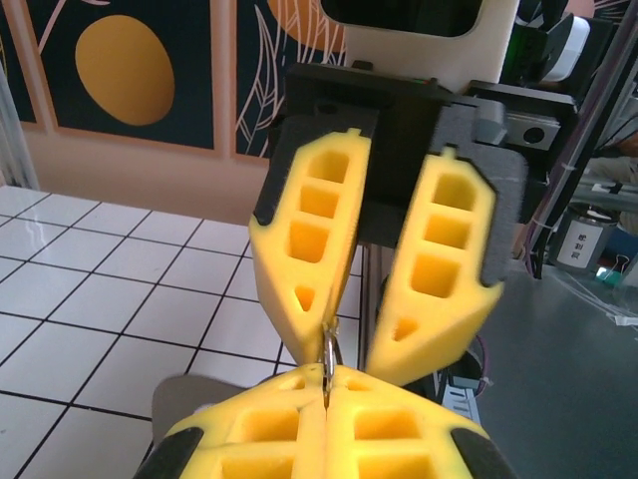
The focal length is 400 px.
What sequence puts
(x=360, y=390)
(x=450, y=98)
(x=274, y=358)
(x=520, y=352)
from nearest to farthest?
(x=360, y=390) < (x=450, y=98) < (x=274, y=358) < (x=520, y=352)

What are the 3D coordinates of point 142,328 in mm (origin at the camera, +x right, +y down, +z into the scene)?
(-224, 111, 501)

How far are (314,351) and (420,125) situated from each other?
80 millimetres

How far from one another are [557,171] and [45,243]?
2.756ft

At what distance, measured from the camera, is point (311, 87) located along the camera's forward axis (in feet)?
0.422

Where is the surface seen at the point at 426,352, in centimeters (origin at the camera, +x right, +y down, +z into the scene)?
(2.6, 2.6, 9.3)

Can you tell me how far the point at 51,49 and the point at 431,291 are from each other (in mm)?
830

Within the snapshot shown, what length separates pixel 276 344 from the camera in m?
0.505

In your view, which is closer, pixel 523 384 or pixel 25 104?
pixel 523 384

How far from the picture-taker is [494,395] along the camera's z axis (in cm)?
47.6

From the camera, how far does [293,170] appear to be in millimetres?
111

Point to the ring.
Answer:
(328,355)

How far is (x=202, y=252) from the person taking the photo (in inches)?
25.56

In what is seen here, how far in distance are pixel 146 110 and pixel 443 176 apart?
0.731 m

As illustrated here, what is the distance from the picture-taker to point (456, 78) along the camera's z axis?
0.436 ft

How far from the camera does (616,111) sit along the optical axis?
1.897ft

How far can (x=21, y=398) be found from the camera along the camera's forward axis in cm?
40.6

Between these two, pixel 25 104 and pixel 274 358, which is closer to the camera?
pixel 274 358
